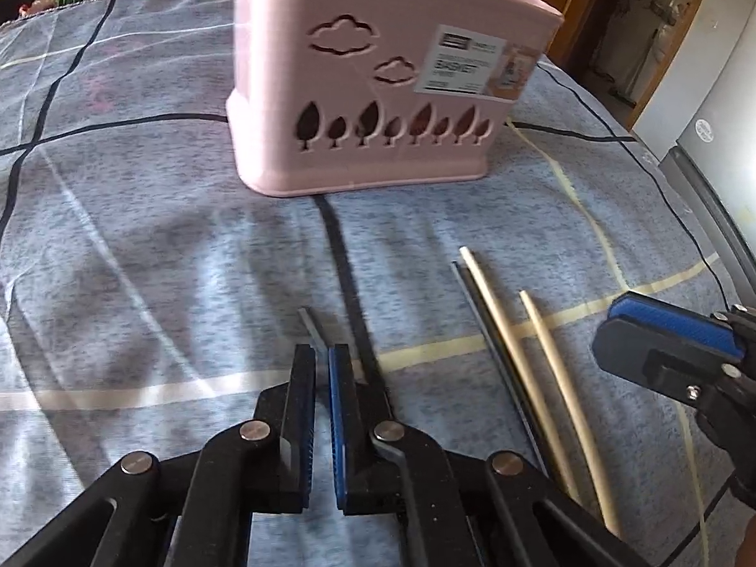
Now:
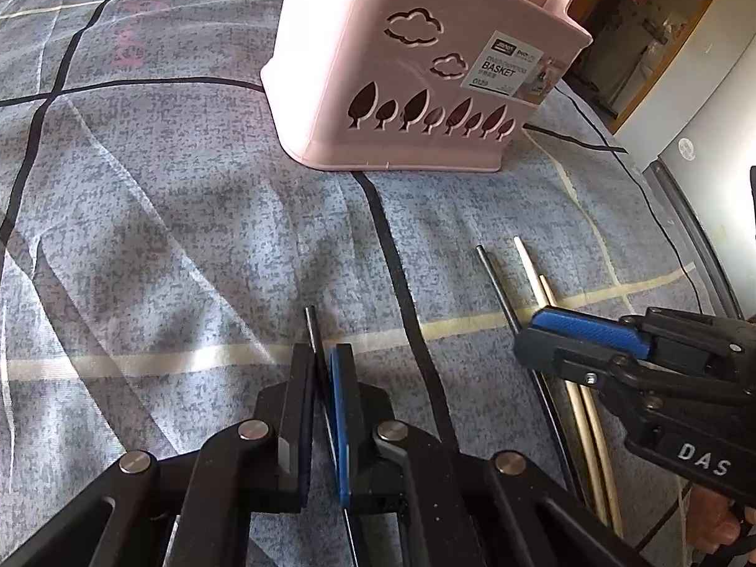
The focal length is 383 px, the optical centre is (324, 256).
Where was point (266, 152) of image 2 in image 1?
[222, 184]
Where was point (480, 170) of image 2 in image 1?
[461, 179]
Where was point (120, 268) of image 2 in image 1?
[78, 311]
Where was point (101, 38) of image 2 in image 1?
[76, 85]
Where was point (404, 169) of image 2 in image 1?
[371, 186]
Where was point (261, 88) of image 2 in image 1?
[225, 118]
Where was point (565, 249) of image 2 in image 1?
[560, 256]
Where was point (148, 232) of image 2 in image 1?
[104, 274]
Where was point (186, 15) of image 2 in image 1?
[158, 52]
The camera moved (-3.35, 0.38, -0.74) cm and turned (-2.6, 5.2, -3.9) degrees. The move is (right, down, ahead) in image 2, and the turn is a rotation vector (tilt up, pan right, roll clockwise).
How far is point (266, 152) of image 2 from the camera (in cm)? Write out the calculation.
Match in image 1: (222, 184)
Lens distortion: small
With the camera's turn undone = (222, 184) rotated by (2.6, -5.2, 3.9) degrees = (189, 155)
Disparity in x = 189 - 266 = -77 px
Pixels from centre = 189 - 324 = -135 px
Depth = (focal length * move right - pixels from centre * move ahead) / disparity = (383 * (-3.35) - (-135) * (-0.74)) / (-77) = (-1283.05 - 99.9) / (-77) = -1382.95 / (-77) = 18.0 cm
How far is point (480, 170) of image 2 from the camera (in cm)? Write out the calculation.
Match in image 1: (461, 179)
Lens distortion: too large to triangulate
Depth by eye: about 21.4 cm
